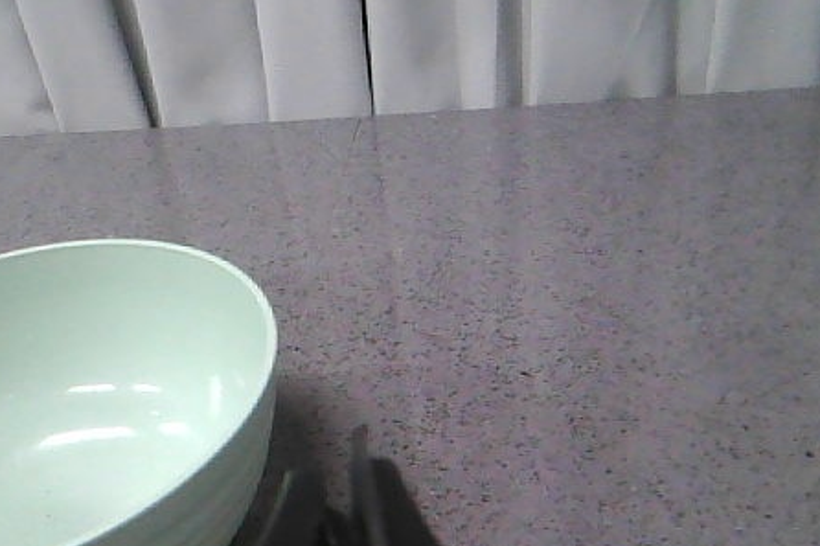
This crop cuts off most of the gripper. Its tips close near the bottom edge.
- Looking at the image, does the bowl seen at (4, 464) sit to the right of the end effector?
- No.
- The bowl: how far in front of the fingers, along the direction the hand points? No need to be exact.
- Around 26 cm.
